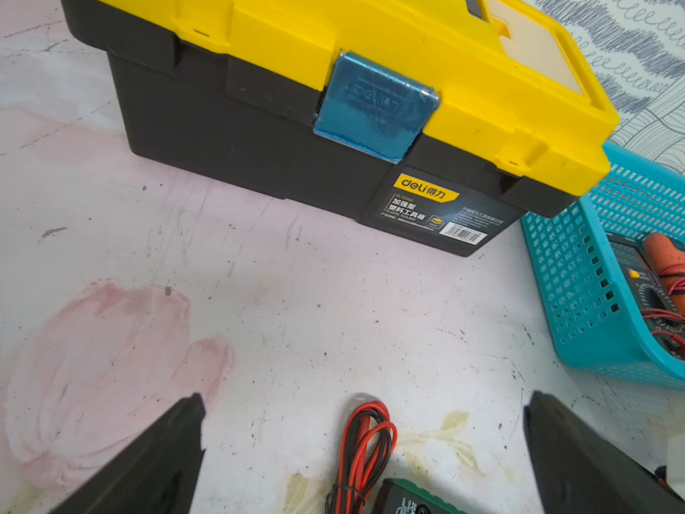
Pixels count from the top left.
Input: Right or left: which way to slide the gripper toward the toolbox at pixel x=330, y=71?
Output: Left, judging by the image.
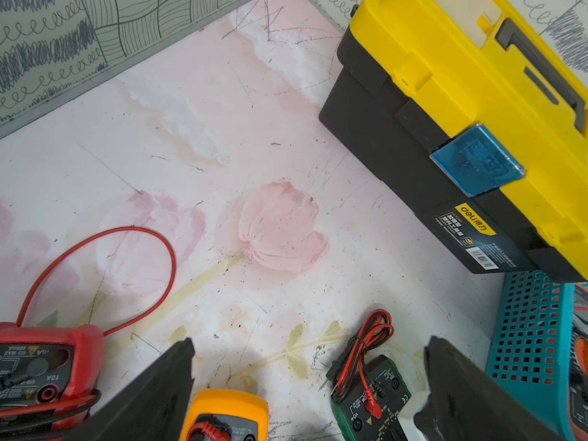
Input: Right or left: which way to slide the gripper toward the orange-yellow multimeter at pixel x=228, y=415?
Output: Left, judging by the image.
